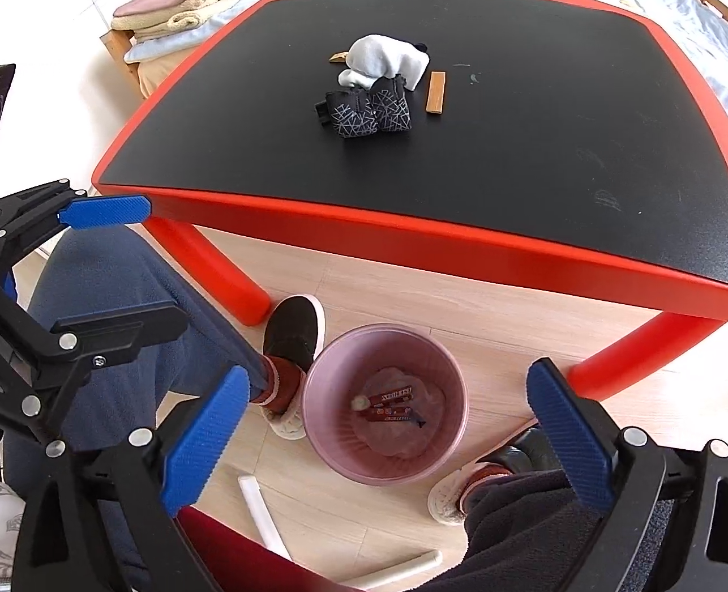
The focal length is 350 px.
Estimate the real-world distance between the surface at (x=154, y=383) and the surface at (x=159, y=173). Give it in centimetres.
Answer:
19.5
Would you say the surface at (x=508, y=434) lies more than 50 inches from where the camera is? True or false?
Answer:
False.
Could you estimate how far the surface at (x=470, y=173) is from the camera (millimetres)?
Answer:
202
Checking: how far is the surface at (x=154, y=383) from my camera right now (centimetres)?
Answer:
27.8
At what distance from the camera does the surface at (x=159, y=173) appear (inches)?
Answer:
10.8
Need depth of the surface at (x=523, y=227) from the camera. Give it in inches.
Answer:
7.1
